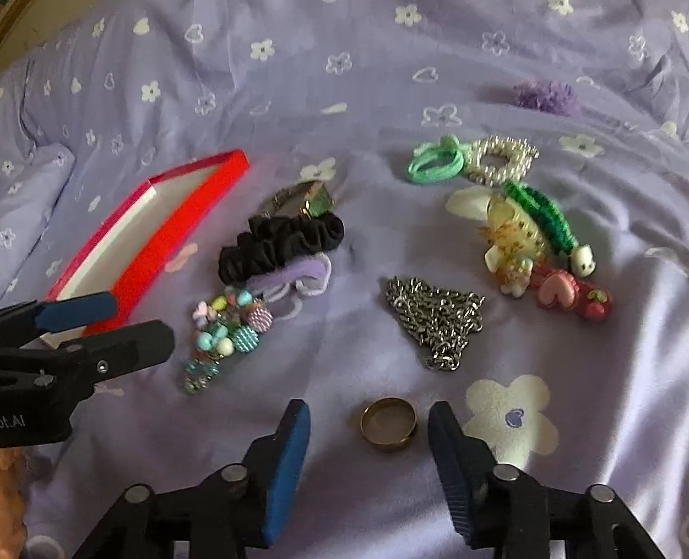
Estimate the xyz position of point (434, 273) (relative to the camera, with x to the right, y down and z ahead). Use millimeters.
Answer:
(50, -4, 184)

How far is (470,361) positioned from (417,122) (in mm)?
270

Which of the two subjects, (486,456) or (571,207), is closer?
(486,456)

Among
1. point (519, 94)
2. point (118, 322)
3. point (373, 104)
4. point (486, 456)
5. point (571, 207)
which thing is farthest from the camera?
point (373, 104)

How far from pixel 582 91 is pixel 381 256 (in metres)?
0.416

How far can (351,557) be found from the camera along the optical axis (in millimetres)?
85

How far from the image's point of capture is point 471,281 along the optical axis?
0.172 metres

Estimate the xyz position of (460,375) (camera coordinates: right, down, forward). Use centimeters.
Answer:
(4.9, 4.0, 13.3)

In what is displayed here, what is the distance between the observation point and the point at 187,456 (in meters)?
0.125

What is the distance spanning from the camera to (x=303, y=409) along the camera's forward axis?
0.363ft

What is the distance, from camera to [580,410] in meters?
0.099

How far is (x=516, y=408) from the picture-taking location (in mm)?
109

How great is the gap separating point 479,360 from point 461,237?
0.088 m

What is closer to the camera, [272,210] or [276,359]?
[276,359]

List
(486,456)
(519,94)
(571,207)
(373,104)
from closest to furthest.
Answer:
(486,456), (571,207), (519,94), (373,104)

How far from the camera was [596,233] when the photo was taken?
0.164 m

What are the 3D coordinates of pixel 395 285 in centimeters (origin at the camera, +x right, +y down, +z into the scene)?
(2.8, 0.3, 18.5)

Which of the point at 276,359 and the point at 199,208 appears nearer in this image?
the point at 276,359

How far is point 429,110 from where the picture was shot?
1.094 ft

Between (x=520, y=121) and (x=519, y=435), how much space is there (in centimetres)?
30.9

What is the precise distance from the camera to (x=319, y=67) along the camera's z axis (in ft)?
1.560

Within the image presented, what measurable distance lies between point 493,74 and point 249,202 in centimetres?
36.7

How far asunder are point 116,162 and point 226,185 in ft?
1.429
